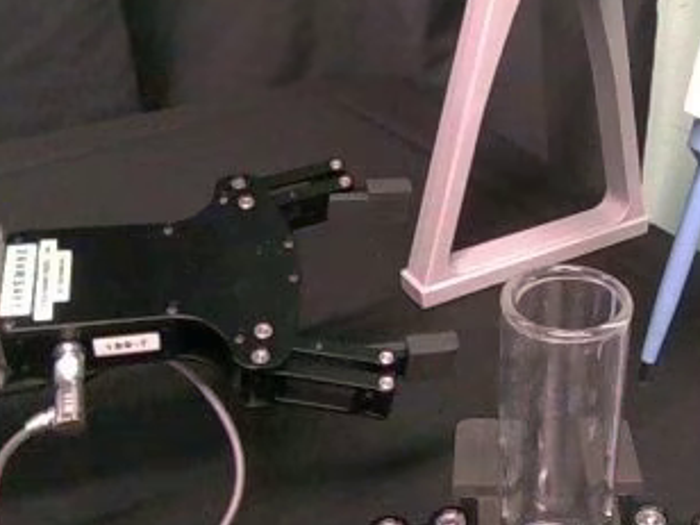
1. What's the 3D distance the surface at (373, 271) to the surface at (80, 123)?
32 cm
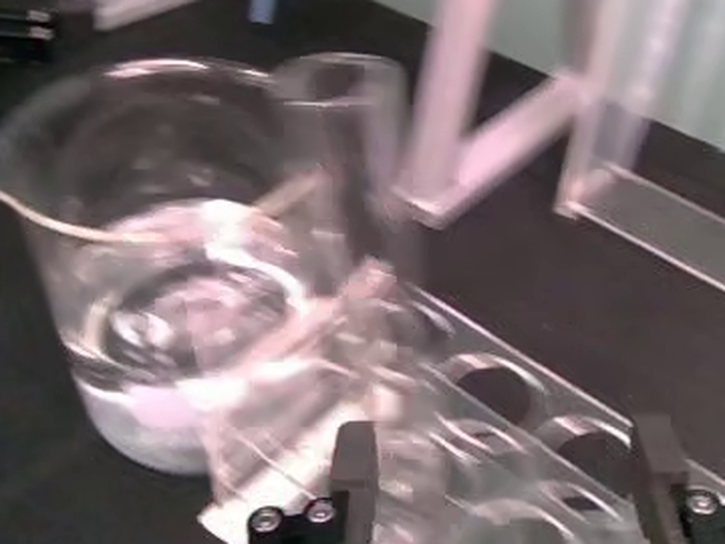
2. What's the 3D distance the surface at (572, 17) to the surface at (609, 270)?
15 cm
